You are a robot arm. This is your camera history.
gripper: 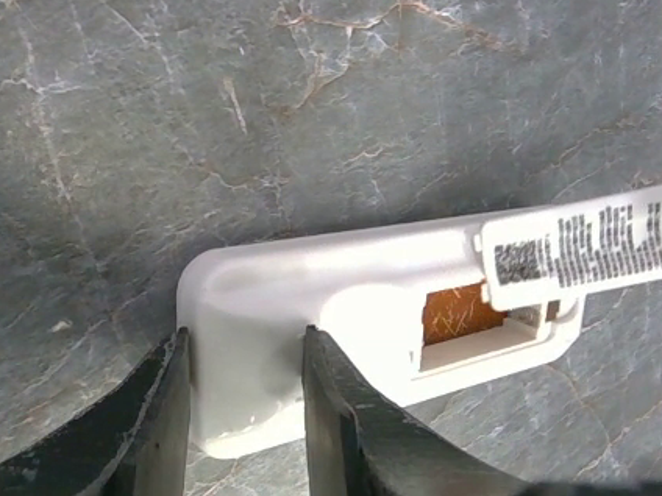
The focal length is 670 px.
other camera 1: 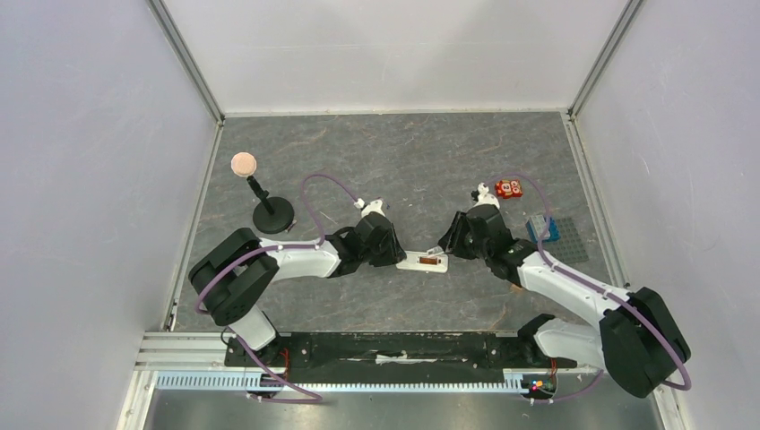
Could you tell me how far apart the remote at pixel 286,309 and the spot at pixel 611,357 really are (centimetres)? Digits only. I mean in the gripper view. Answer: 18
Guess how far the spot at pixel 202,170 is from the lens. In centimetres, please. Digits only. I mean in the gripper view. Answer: 15
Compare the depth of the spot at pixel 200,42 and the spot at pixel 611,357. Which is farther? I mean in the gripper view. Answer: spot at pixel 611,357
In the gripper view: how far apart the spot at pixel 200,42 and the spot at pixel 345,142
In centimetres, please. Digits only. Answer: 5
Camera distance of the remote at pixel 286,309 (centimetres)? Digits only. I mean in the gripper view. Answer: 15
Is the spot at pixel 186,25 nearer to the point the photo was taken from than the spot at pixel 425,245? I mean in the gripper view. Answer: Yes.
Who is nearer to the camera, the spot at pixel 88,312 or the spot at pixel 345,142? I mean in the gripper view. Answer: spot at pixel 88,312
